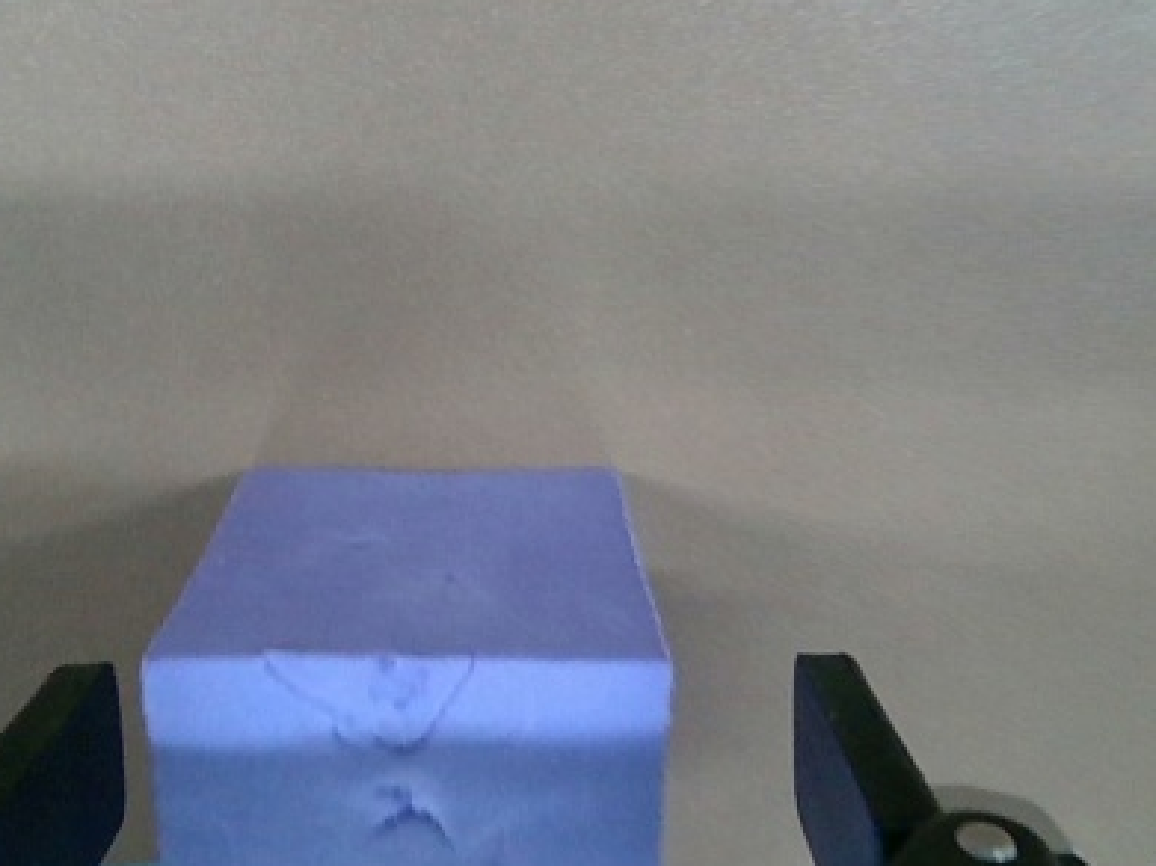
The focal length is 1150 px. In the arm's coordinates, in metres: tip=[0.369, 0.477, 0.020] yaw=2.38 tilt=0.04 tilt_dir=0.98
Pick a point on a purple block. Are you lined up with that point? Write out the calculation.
Purple block: pixel (404, 707)
Going straight down, the gripper lands at: (459, 680)
Error right in the picture ≈ -0.004 m
Error up in the picture ≈ 0.018 m (measured in the arm's xy plane; from this camera angle, the point appears below the landing spot)
Picture right, in the arm's axes = (cos(yaw), sin(yaw)) = (cos(2.38), sin(2.38)) = (-0.724, 0.690)
Picture up, in the arm's axes = (-sin(yaw), cos(yaw)) = (-0.690, -0.724)
Move = error right * picture right + error up * picture up = -0.004 * (-0.724, 0.690) + 0.018 * (-0.690, -0.724) = (-0.010, -0.016) m
Goal = tip + move = (0.369, 0.477) + (-0.010, -0.016) = (0.359, 0.461) m
Length of the move = sqrt((-0.010)^2 + (-0.016)^2) = 0.019 m
Lined up (within 0.02 m)? 0.019 < 0.02, so yes
